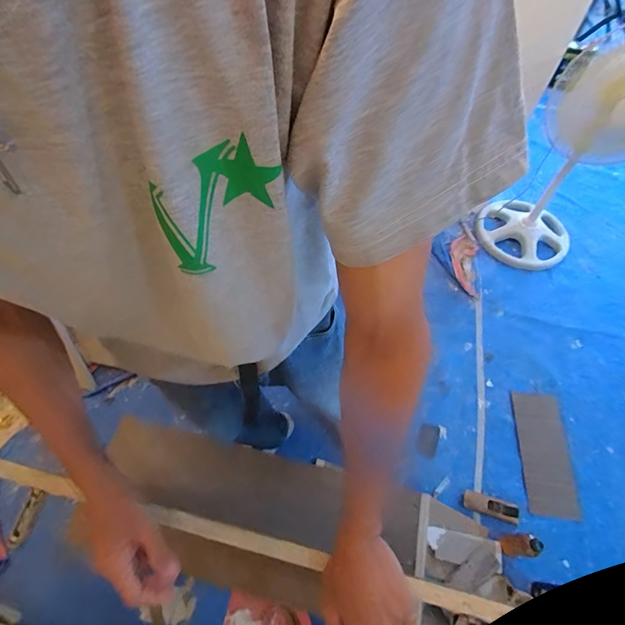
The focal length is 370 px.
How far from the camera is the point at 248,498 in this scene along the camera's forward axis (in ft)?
2.642

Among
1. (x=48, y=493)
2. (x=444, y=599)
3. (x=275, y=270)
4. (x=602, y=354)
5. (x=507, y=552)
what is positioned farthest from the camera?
(x=602, y=354)

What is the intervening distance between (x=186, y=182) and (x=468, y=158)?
5.96 inches

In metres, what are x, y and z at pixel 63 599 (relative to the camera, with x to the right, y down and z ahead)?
(-0.662, 0.762, 0.988)

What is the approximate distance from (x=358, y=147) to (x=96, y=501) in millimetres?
430

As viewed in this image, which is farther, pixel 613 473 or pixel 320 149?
pixel 613 473

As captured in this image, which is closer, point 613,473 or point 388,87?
point 388,87

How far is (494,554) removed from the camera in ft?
3.629

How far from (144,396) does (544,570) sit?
4.622ft

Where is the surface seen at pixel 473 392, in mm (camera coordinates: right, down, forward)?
(598, 298, 1382)

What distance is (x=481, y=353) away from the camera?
1462 millimetres

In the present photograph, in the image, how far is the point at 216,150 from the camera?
0.574ft

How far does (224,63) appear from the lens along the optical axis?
14.2 cm

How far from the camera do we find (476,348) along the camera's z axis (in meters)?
1.466

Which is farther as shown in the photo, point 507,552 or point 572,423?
point 572,423

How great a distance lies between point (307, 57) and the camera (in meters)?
0.150

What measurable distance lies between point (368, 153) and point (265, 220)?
0.066 m

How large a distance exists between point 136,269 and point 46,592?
1.210 metres

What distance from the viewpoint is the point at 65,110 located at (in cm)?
14.3

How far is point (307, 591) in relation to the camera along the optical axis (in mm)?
727

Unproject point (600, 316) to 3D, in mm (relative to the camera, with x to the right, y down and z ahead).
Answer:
(1258, 17, 1621)

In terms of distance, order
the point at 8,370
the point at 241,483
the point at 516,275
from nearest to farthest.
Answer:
the point at 8,370, the point at 241,483, the point at 516,275

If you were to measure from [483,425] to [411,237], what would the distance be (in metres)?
1.302
